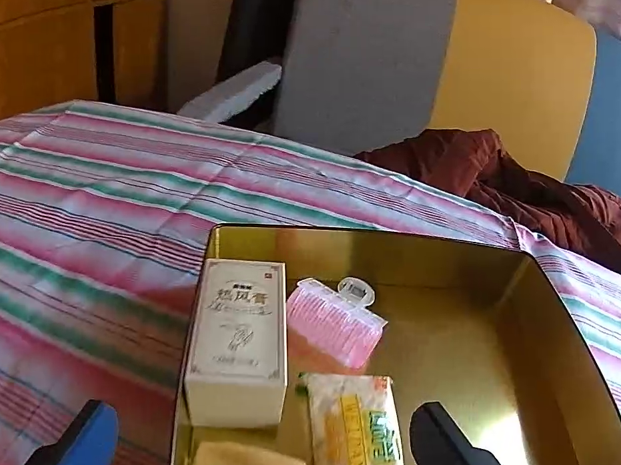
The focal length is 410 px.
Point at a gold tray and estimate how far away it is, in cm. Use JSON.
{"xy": [592, 357], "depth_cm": 21.9}
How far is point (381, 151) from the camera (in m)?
0.59
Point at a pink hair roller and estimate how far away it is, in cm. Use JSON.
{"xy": [335, 320], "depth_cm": 26.2}
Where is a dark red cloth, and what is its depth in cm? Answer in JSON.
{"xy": [532, 197], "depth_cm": 52.9}
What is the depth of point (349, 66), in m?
0.86
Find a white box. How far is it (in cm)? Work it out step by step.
Pixel: (242, 340)
Opposite edges: (188, 341), (287, 348)
Size in pixels = sqrt((287 - 188)**2 + (348 - 341)**2) = 99 px
Real size ~ 5.3 cm
Distance = focal length * real size / size in pixels = 410 * 5.3 / 99 = 21.9 cm
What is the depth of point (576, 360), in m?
0.23
